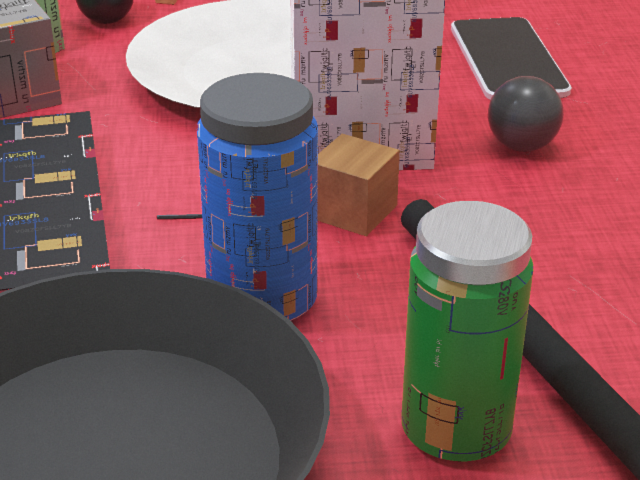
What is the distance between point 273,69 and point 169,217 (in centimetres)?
24.2

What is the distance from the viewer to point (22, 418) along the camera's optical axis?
2.179ft

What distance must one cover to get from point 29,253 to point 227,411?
0.610 ft

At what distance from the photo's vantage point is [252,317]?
68.8 centimetres

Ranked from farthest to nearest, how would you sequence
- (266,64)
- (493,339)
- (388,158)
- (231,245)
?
1. (266,64)
2. (388,158)
3. (231,245)
4. (493,339)

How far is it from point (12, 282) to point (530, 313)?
12.59 inches

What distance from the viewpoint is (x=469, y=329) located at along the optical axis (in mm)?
584

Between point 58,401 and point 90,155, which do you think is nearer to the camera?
point 58,401

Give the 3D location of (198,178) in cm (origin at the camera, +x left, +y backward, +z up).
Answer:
(9.1, -88.6, 4.6)

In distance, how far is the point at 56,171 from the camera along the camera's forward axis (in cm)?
84.6

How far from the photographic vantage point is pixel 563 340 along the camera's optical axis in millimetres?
691

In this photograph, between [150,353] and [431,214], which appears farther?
[150,353]

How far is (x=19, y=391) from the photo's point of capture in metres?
0.683

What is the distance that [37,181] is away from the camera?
2.739 ft

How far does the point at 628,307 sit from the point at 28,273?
1.255ft

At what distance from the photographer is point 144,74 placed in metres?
0.989

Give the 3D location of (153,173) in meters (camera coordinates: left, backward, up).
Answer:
(0.126, -0.892, 0.050)
